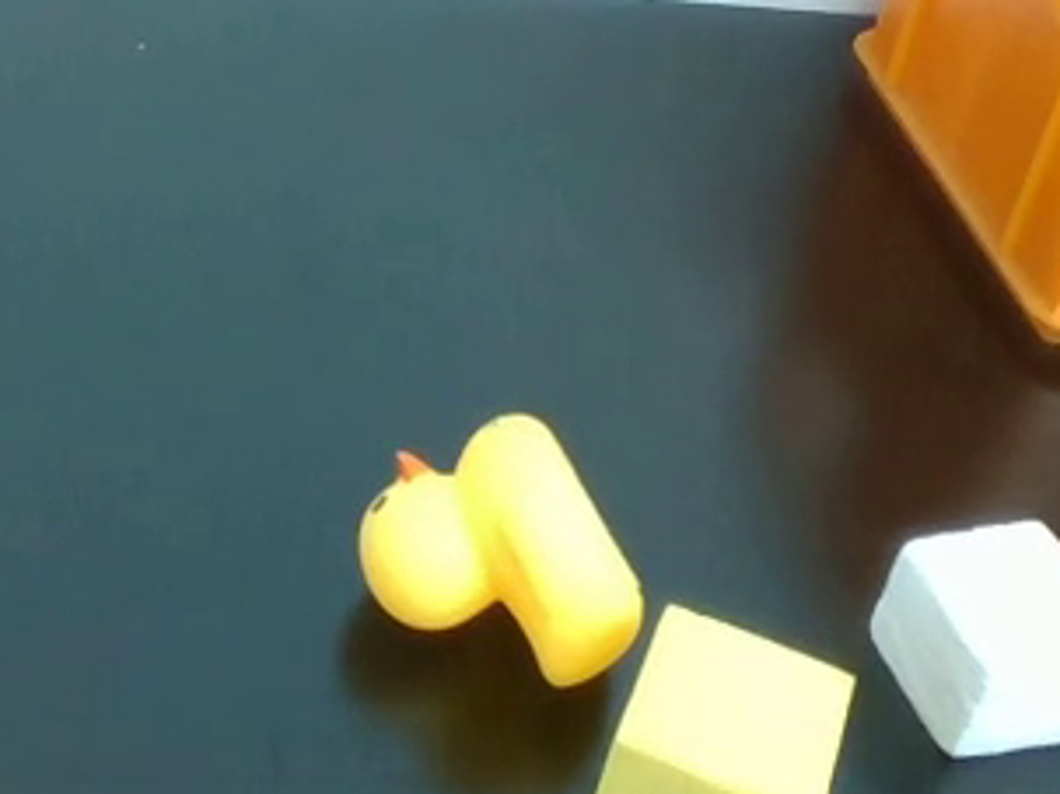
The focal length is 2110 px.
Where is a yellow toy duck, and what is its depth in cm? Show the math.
Location: (502, 529)
Endpoints: (440, 474), (560, 684)
Size in the image = √((560 - 440)² + (684 - 474)²) = 242 px
True size ≈ 4.6 cm
Distance from the camera = focal length · true size / size in the image = 2110 · 4.6 / 242 = 40.1 cm
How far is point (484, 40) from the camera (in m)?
0.607
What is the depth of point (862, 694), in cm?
42.5
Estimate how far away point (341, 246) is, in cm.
51.2
